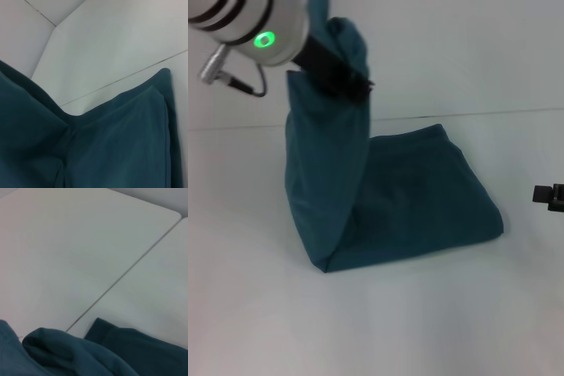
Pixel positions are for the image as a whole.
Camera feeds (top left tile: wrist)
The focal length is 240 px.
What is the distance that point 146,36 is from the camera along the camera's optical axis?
20.50 inches

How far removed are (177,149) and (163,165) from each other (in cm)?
2.7

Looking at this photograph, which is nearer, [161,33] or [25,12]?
[161,33]

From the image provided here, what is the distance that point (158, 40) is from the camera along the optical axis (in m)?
0.481

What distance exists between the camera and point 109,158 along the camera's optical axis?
1.304 feet

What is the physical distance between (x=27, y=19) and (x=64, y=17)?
177 millimetres

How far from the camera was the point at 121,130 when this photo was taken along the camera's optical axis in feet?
1.348

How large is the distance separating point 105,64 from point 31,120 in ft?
0.880

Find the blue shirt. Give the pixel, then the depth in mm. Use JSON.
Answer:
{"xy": [118, 145], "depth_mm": 399}

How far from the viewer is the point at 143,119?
0.388 metres

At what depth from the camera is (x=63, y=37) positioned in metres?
1.026

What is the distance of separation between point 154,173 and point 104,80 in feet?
0.921

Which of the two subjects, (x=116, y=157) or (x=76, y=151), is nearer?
(x=116, y=157)

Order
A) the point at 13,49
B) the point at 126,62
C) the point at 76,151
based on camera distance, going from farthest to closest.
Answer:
the point at 13,49 → the point at 126,62 → the point at 76,151

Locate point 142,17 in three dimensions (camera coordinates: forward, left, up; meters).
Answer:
(0.584, -0.117, 0.185)

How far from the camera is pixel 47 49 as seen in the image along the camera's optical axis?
3.677 feet

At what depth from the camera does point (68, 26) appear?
106.2 centimetres

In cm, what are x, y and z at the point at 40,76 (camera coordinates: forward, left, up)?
(96.8, 22.1, 7.1)
